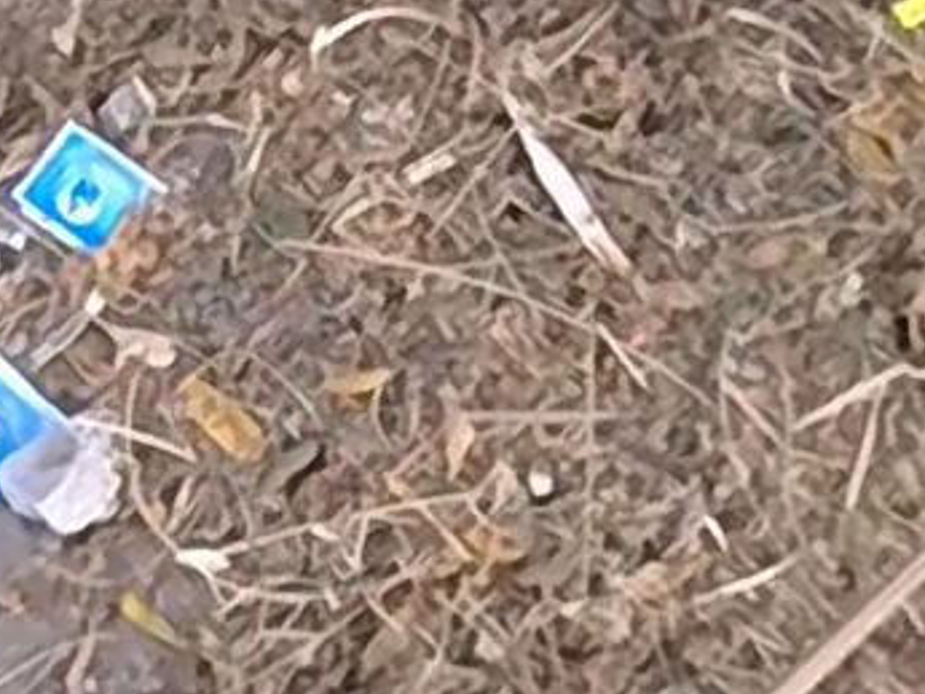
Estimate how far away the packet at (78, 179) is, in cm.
96.5
